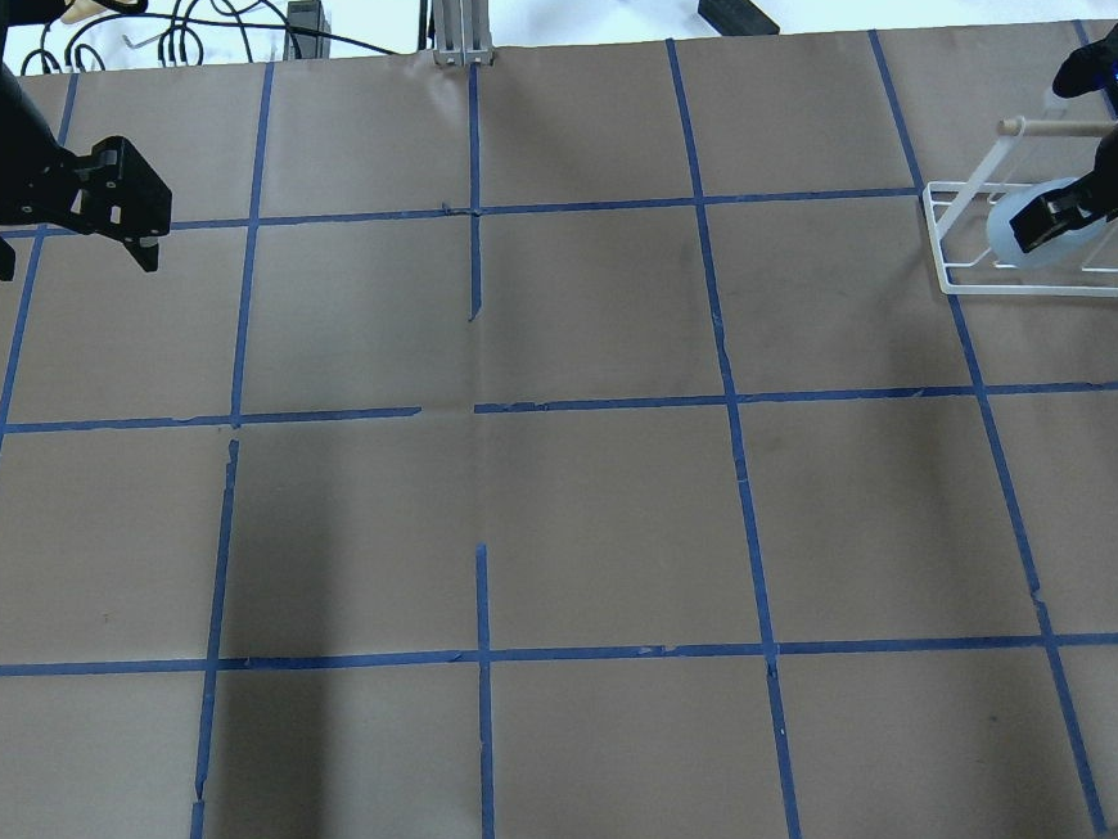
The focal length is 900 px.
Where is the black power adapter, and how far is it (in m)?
(724, 7), 1.164 m
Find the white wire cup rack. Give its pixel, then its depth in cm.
(1014, 130), 77.8 cm
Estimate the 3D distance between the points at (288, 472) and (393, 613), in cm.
17.5
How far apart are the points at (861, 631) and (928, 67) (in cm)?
67.2
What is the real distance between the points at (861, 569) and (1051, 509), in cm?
18.5
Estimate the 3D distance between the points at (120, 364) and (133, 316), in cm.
5.4
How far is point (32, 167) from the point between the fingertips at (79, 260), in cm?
12.5
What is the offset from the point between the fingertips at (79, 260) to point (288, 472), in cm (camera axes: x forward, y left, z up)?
30.4, -7.4, -15.0
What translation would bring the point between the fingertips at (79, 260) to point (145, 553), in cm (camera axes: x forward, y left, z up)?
27.5, 5.4, -22.4
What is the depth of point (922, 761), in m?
0.735
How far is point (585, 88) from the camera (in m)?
1.043
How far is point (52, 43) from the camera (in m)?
1.224
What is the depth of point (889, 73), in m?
1.033
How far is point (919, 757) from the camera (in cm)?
73.8
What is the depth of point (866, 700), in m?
0.751
